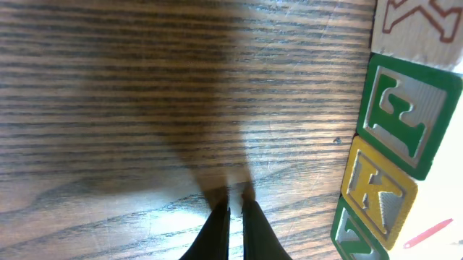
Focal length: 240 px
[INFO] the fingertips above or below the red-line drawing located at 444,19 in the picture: below
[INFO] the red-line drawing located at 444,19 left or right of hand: right
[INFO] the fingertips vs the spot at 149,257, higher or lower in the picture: higher
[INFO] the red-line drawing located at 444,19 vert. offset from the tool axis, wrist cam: up by 72 mm
